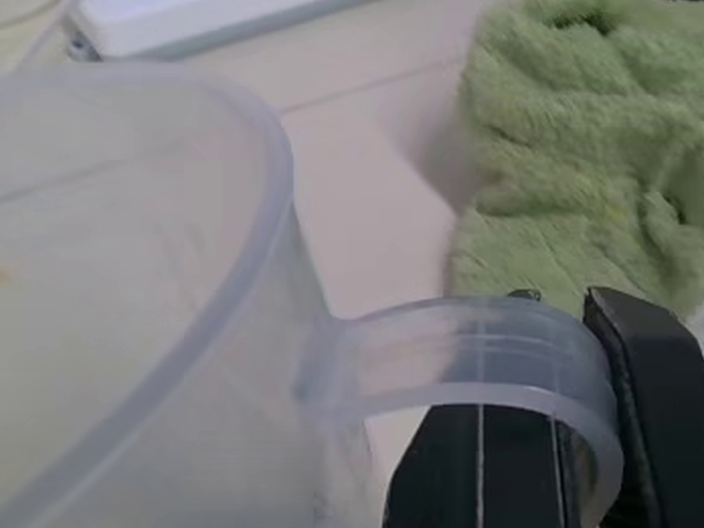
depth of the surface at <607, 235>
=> Close to 21.9 cm.
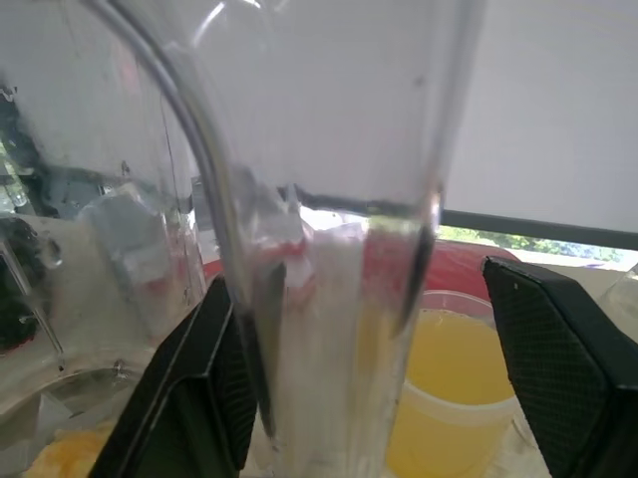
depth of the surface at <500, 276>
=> Close to 8.8 cm.
